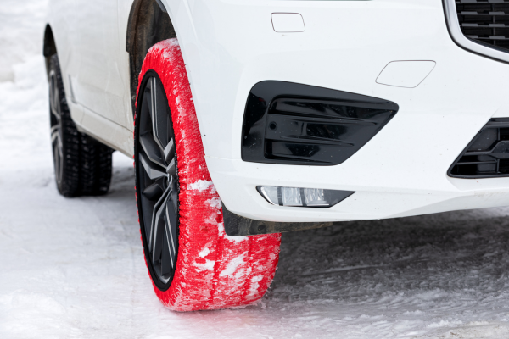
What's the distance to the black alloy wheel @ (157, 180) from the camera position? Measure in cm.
243.0 centimetres
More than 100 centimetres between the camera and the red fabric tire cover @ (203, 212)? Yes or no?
yes
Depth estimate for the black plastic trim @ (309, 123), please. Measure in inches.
73.9 inches
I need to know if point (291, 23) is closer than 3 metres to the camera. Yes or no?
yes
